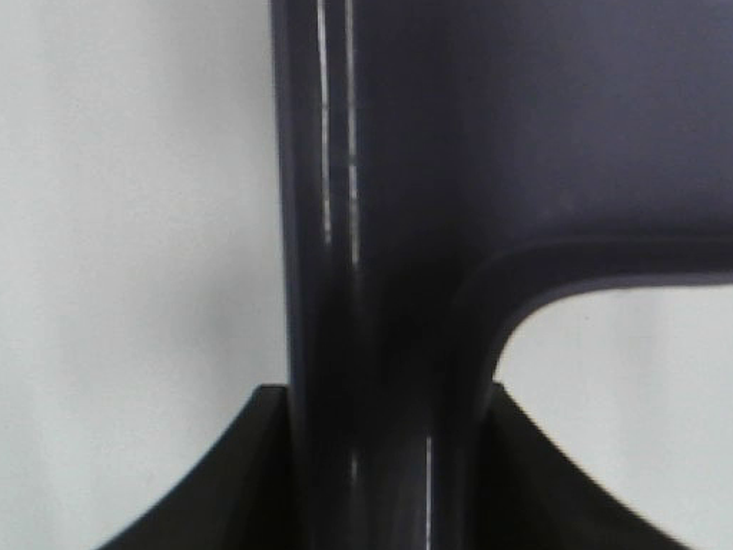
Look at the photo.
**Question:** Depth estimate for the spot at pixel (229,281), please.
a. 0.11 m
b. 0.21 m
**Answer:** b.

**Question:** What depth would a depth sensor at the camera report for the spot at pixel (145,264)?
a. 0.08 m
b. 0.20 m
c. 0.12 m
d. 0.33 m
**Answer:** b.

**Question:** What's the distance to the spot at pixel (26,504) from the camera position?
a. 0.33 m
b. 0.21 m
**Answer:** b.

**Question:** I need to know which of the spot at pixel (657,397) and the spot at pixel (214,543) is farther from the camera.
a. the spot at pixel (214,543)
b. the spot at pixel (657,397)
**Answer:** b.

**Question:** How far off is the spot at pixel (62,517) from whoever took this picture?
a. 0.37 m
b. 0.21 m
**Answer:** b.

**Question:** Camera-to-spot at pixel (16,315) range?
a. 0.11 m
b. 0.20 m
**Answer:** b.

